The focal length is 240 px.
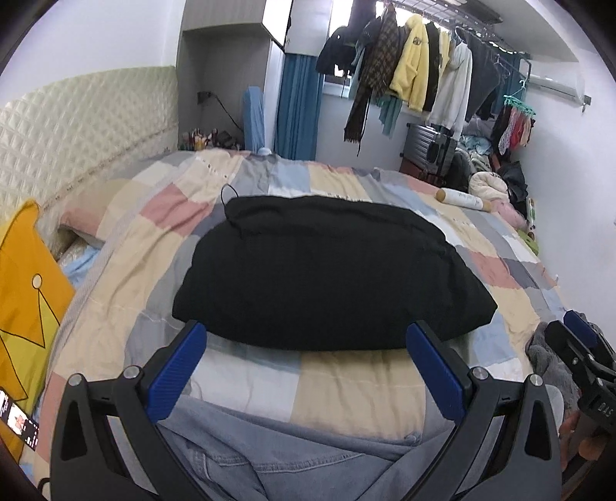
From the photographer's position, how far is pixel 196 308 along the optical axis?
0.29m

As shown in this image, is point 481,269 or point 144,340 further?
point 481,269

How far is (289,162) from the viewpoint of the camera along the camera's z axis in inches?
40.70

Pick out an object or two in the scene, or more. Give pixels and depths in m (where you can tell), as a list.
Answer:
- yellow crown-print cloth (27, 308)
- patchwork quilt (347, 382): 0.326 m
- thin black cord (227, 200)
- black garment (331, 270): 0.325 m
- padded headboard (77, 135)

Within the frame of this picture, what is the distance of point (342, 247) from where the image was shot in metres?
0.35

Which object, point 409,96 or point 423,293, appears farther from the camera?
point 409,96

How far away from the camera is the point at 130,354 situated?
0.29 m

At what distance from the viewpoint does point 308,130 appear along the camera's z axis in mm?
2090

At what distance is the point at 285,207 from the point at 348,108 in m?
2.14

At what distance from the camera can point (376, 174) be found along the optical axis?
1047mm

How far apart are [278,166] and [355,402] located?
0.91 meters

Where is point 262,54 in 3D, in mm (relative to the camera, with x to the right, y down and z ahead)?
(-269, -1261, 1079)

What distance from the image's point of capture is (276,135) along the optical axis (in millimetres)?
2082

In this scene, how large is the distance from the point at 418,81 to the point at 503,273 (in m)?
1.19

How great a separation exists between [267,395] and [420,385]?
25.6cm

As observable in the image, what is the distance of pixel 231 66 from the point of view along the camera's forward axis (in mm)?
1122

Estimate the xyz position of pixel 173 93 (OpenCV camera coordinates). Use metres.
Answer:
(-0.666, -0.815, 0.854)

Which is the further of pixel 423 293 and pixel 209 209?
pixel 209 209
